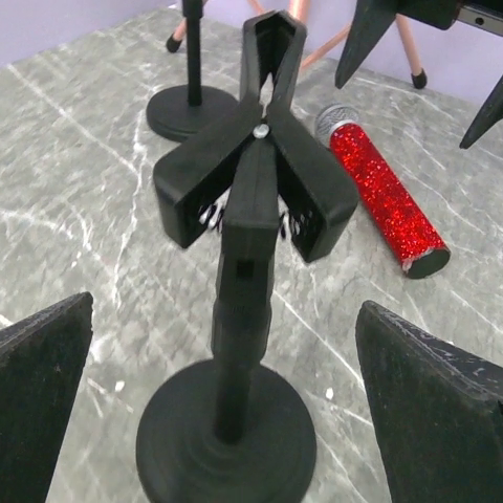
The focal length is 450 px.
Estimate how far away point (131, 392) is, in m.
0.301
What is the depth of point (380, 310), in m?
0.130
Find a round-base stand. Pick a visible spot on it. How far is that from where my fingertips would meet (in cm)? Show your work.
Where the fingertips would meet: at (223, 307), depth: about 14.9 cm
Round-base stand: at (195, 471), depth: about 25.3 cm
Forward = object depth - fingertip depth = 25.3 - 14.9 = 10.4 cm
Right of the fingertips: about -2.0 cm
Down from the fingertips: about 10.5 cm
Straight-line distance = sqrt(forward^2 + right^2 + down^2) = sqrt(10.4^2 + (-2.0)^2 + 10.5^2) = 14.9 cm
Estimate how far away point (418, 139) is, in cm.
54.9
